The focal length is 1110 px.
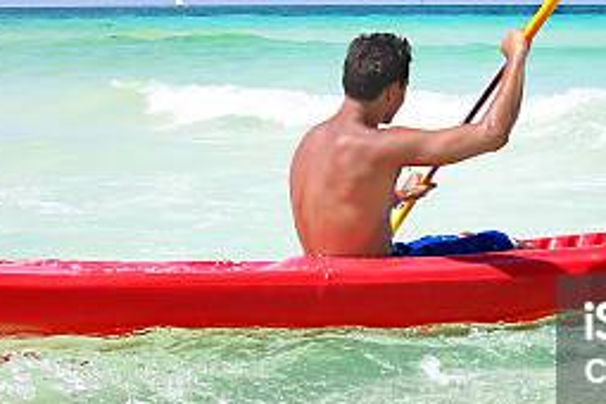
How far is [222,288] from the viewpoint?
3.85 m

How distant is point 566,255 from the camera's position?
4.17 meters

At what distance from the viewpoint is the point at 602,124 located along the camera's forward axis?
433 inches

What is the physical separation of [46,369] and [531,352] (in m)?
1.72

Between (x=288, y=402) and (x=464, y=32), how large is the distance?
36857mm

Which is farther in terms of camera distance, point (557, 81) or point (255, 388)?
point (557, 81)

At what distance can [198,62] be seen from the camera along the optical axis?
22534mm

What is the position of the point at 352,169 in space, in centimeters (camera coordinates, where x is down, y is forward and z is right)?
(-11, 371, 17)

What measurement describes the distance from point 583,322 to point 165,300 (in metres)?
1.59

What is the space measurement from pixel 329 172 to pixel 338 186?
0.06m

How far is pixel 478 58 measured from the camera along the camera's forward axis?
23995mm

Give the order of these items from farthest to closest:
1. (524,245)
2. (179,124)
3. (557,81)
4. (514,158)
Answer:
(557,81) > (179,124) > (514,158) > (524,245)

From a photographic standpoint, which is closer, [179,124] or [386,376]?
[386,376]

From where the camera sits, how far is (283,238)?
22.5 feet

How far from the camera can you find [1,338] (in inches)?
152

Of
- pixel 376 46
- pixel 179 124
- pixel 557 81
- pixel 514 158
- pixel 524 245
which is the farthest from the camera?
pixel 557 81

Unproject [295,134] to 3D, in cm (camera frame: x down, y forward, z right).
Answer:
(-74, 1224, -7)

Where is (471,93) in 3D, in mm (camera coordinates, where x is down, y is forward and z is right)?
(-1602, 16281, 2497)

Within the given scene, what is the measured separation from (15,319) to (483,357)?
5.30 ft

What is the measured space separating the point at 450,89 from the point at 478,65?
5.16 meters

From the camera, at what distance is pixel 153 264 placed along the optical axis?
12.9 feet

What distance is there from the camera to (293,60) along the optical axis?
902 inches

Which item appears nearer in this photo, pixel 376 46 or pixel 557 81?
pixel 376 46
